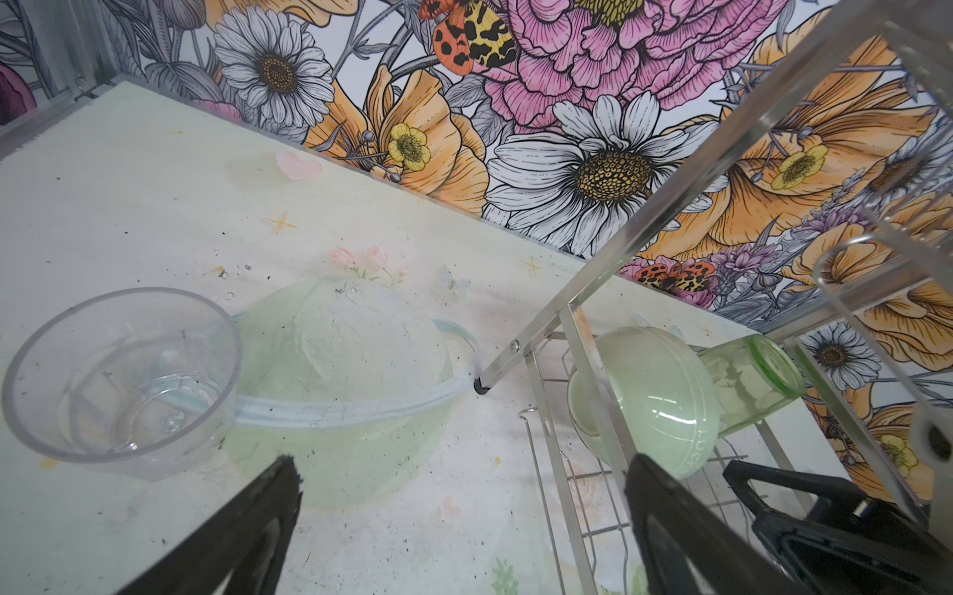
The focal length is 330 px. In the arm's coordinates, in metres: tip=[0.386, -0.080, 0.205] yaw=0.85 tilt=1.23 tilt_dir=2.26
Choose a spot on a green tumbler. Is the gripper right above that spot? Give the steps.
Green tumbler: pixel (752, 381)
Where the gripper would land: (342, 553)
Gap right in the image ≈ 0.340 m
Gap up in the image ≈ 0.126 m
Image right, in the arm's axes = (cos(yaw), sin(yaw)) = (cos(0.85), sin(0.85)) = (0.660, 0.751)
Image up, in the arm's axes = (-sin(yaw), cos(yaw)) = (-0.751, 0.660)
Move = gap right * image right + gap up * image up = 0.340 * (0.660, 0.751) + 0.126 * (-0.751, 0.660) = (0.130, 0.339) m
Target = tip + move = (0.386, -0.080) + (0.130, 0.339) = (0.516, 0.259) m
Distance to move = sqrt(0.130^2 + 0.339^2) = 0.363 m
Lined up (within 0.02 m)? 0.363 >= 0.02, so no
